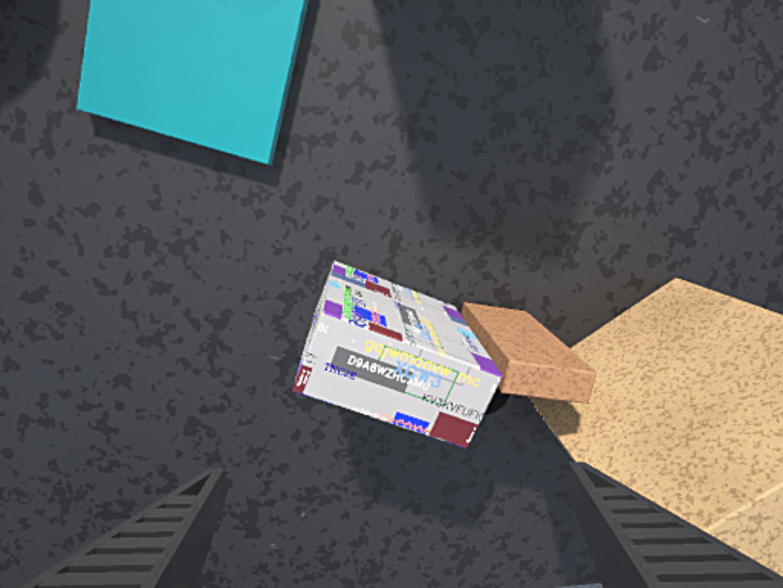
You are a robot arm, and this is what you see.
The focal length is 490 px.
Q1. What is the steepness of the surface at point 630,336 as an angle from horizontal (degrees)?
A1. 90

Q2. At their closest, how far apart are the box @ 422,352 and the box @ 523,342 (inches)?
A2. 0.2

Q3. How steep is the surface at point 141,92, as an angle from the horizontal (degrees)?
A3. 0

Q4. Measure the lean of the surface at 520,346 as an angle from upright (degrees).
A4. 0

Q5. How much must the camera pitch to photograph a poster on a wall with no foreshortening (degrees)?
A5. 75

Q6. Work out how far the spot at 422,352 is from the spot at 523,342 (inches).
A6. 2.6

